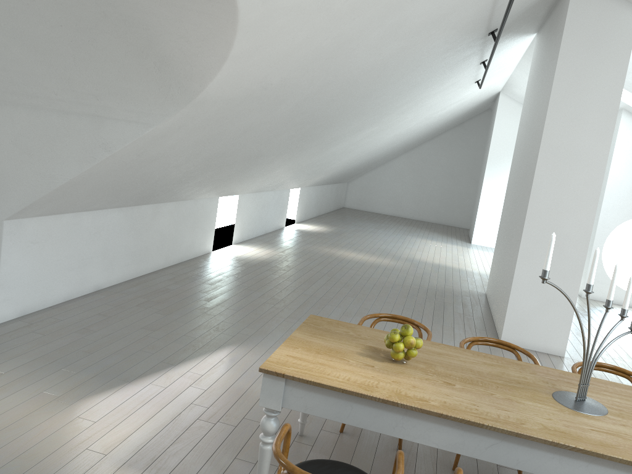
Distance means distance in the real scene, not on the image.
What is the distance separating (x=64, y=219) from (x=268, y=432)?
3535 mm

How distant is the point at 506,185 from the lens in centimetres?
1465

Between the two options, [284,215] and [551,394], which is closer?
[551,394]

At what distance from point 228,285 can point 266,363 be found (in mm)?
4409

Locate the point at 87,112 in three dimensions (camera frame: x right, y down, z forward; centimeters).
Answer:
(-177, -84, 424)

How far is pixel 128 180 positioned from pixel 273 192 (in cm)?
632

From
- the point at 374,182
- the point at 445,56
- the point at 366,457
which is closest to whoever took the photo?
the point at 366,457

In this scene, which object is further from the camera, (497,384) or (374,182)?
(374,182)

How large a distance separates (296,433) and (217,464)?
0.65 meters

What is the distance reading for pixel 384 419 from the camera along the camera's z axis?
2560mm

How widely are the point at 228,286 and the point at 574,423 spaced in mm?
4980

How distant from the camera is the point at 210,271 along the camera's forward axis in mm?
7608

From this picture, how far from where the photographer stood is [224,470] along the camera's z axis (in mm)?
3121

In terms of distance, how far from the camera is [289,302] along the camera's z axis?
22.0 ft

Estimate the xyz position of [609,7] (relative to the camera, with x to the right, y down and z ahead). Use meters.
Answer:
(3.10, -2.25, 5.78)

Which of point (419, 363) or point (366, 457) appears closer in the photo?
point (419, 363)

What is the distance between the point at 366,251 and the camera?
11185mm

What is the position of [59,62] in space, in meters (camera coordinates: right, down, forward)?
(-1.83, -1.13, 3.91)

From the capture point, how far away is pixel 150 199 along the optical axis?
21.4 feet

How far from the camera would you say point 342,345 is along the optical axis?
312 cm

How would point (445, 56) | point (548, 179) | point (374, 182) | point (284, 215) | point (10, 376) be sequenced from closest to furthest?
point (10, 376) → point (548, 179) → point (445, 56) → point (284, 215) → point (374, 182)

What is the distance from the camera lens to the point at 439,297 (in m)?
8.18

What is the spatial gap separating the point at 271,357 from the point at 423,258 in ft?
29.3
